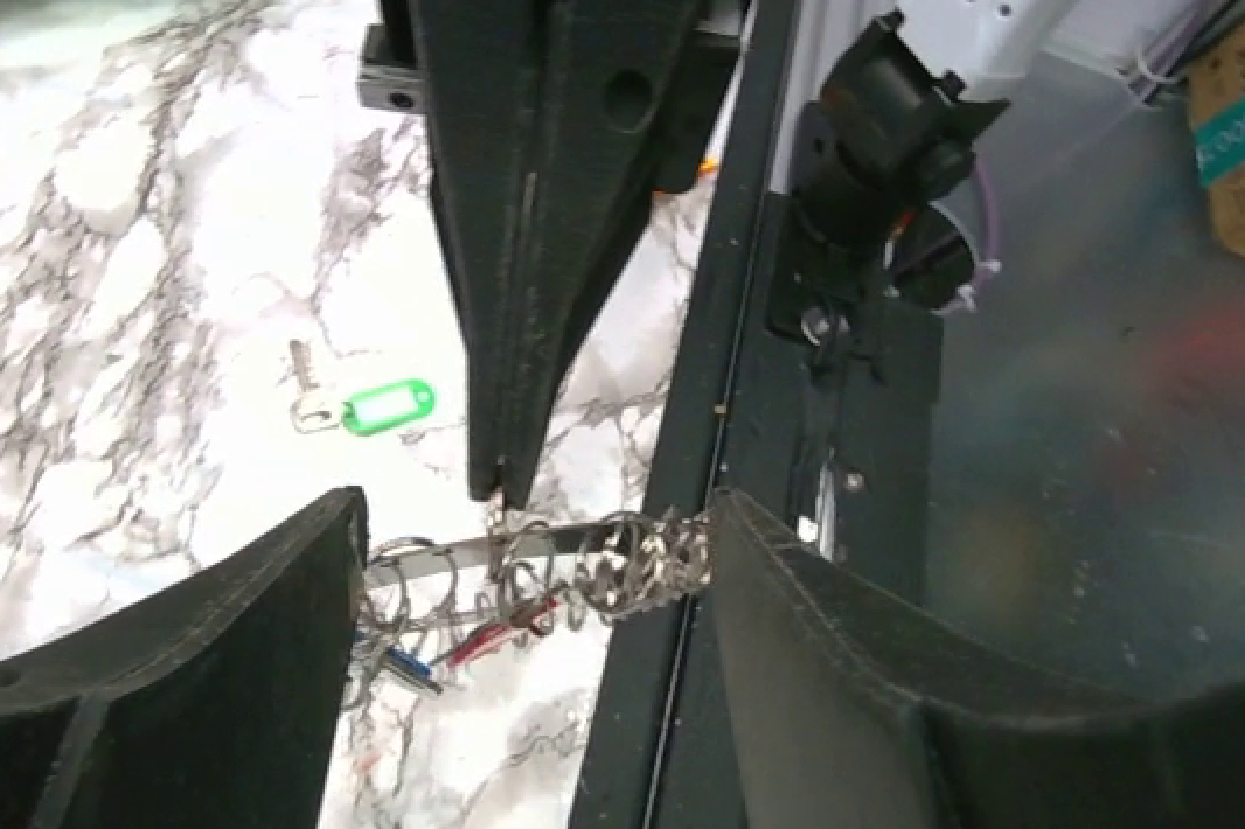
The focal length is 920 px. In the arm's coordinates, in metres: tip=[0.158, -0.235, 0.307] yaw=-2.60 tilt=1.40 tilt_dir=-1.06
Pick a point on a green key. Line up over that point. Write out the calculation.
Green key: at (384, 407)
Where the gripper would land: (420, 762)
Offset right in the picture: about -0.033 m
Offset up in the picture: about 0.168 m
Picture right, in the arm's axes = (cos(yaw), sin(yaw)) = (cos(-2.60), sin(-2.60)) = (-0.857, -0.516)
Picture up, in the arm's axes = (-sin(yaw), cos(yaw)) = (0.516, -0.857)
Move = offset right * picture right + offset up * picture up = -0.033 * (-0.857, -0.516) + 0.168 * (0.516, -0.857) = (0.115, -0.127) m
Target = tip + move = (0.158, -0.235) + (0.115, -0.127) = (0.273, -0.362) m
Distance to move = sqrt(0.115^2 + (-0.127)^2) = 0.171 m
Lined up before moving (within 0.02 m)? 0.171 >= 0.02, so no
